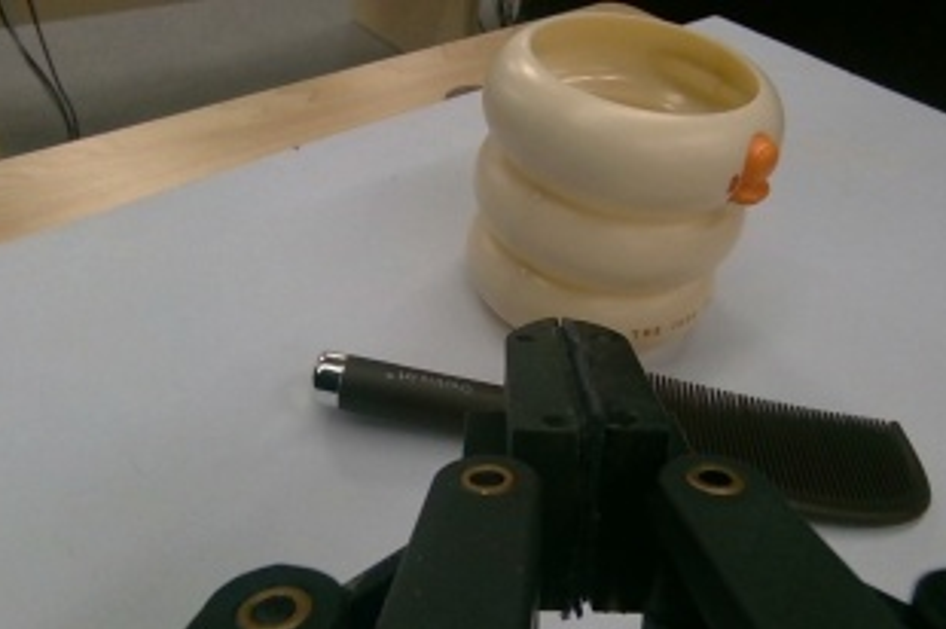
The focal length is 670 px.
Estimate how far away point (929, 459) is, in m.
0.249
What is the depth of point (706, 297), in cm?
25.7
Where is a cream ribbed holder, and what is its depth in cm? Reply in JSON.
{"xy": [627, 157], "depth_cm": 19.6}
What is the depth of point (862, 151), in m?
0.411
